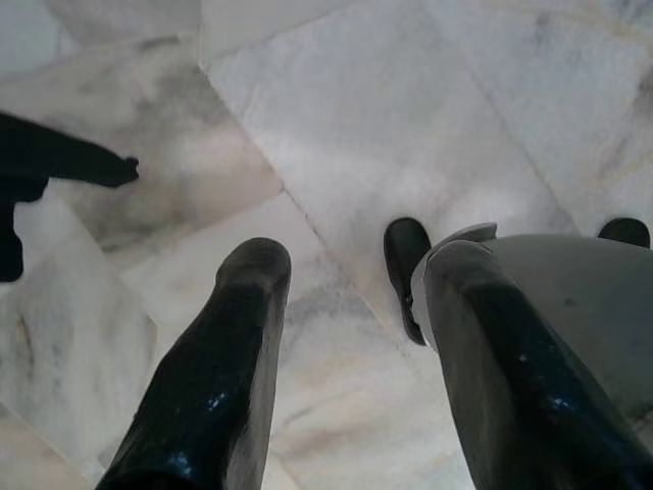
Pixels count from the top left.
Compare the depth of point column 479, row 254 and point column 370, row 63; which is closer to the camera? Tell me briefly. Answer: Point column 479, row 254.
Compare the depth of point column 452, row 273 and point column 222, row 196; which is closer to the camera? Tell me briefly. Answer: Point column 452, row 273.
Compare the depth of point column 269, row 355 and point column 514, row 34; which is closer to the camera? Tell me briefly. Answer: Point column 269, row 355.
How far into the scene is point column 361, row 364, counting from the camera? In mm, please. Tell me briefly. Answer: Roughly 629 mm.
